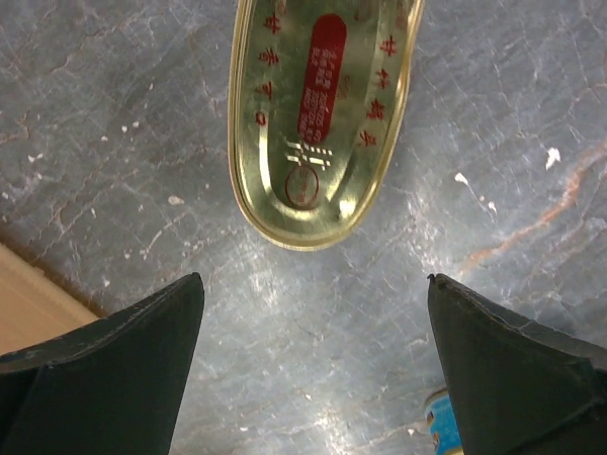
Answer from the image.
Would the fingertips go beyond being level with the red label at 329,34 if the gripper moved 6 in the way it points? yes
Estimate from the photo: is the oval gold can at 320,80 within 7 in of the gripper's fingertips in a straight line? yes
